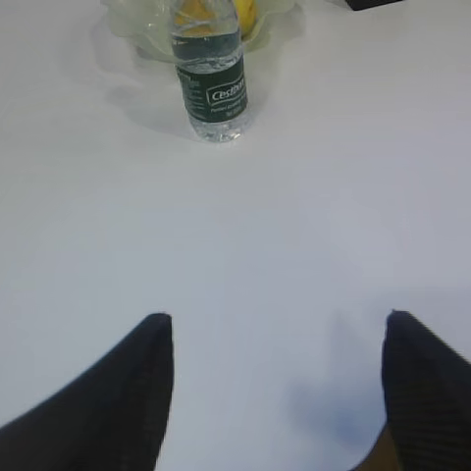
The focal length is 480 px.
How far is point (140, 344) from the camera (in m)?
0.098
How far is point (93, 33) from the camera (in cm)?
60.0
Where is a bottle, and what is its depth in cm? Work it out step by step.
Position in the image: (207, 48)
Edges: (177, 73), (242, 64)
Size in the image = √((242 − 177)² + (73 − 64)²) = 66 px
Real size ≈ 5.7 cm
Depth = focal length × real size / size in the image = 480 × 5.7 / 66 = 41.5 cm
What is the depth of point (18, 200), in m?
0.444
